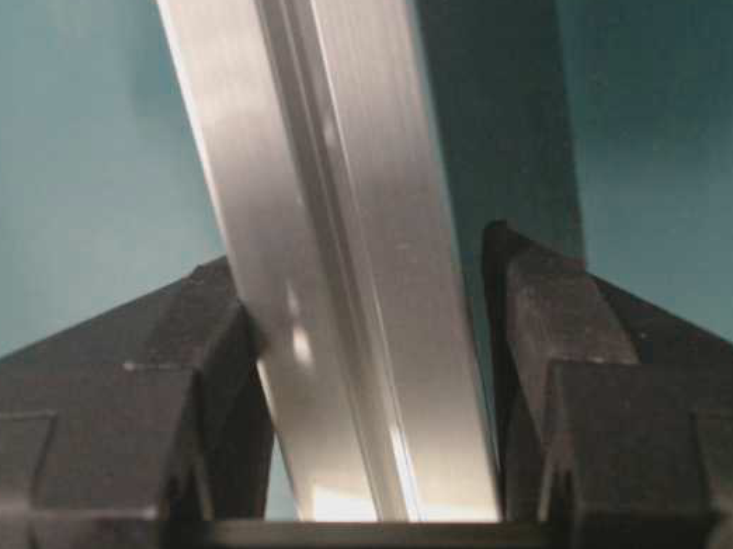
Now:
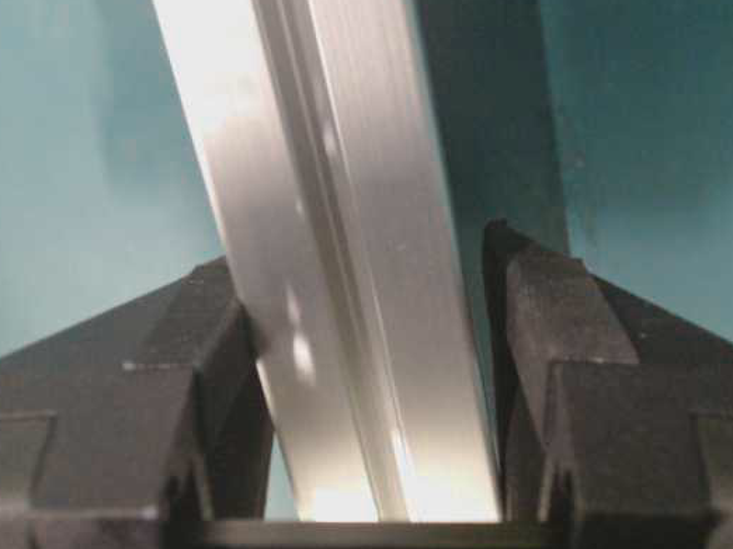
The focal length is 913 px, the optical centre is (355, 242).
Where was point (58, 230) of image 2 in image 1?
[74, 208]
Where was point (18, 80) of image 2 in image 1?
[38, 67]
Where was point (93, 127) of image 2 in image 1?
[107, 110]
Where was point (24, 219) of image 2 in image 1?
[42, 198]
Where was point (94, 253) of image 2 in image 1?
[108, 229]
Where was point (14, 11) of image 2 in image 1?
[34, 3]
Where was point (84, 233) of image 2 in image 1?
[99, 211]
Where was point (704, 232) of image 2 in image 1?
[677, 207]
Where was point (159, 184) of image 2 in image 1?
[168, 164]
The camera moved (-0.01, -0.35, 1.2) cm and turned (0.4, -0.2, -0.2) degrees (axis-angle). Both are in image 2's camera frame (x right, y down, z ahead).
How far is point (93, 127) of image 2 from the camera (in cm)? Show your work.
Match in image 1: (107, 110)
Lens distortion: small
Without the rotation = (107, 110) rotated by (-0.4, 0.2, 0.2) degrees = (111, 116)
Shift in x = 111 - 93 = 18 px
Pixels from centre = 111 - 355 = -244 px
Depth = (focal length × move right - pixels from centre × move ahead) / shift = (913 × (-0.01) - (-244) × 1.2) / 18 = (-9.13 - (-292.8)) / 18 = 283.67 / 18 = 15.8 cm
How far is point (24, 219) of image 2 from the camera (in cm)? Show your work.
Match in image 1: (42, 198)
Lens distortion: small
Without the rotation = (42, 198) rotated by (-0.4, 0.2, 0.2) degrees = (46, 203)
Shift in x = 46 - 24 = 22 px
Pixels from centre = 46 - 355 = -309 px
Depth = (focal length × move right - pixels from centre × move ahead) / shift = (913 × (-0.01) - (-309) × 1.2) / 22 = (-9.13 - (-370.8)) / 22 = 361.67 / 22 = 16.4 cm
